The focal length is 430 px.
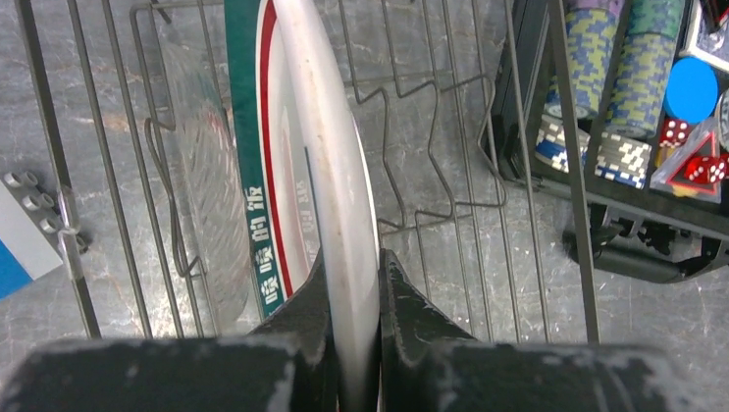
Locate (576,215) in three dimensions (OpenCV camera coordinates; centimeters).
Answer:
(12.4, 0.5, 24.4)

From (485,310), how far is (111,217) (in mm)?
290

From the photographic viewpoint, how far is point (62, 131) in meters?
0.274

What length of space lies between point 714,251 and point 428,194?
0.798ft

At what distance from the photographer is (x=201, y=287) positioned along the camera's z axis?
301 mm

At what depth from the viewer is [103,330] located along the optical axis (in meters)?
0.288

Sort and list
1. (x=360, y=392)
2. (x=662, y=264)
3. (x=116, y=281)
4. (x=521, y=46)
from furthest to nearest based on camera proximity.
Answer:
1. (x=662, y=264)
2. (x=521, y=46)
3. (x=116, y=281)
4. (x=360, y=392)

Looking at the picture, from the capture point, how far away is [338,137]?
8.4cm

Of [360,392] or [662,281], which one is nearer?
[360,392]

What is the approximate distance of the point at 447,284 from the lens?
34.4 cm

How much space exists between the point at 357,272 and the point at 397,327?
0.013 metres

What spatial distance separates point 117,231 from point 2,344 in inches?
3.91

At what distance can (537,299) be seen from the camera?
365 mm

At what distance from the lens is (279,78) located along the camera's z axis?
16.5 cm

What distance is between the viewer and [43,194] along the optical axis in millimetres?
268

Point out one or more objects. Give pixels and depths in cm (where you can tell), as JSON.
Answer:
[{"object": "black wire dish rack", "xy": [412, 180]}, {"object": "white plate", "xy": [328, 166], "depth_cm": 8.3}]

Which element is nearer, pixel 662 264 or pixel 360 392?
pixel 360 392

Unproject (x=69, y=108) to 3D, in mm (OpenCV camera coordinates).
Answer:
(-190, -63, 274)
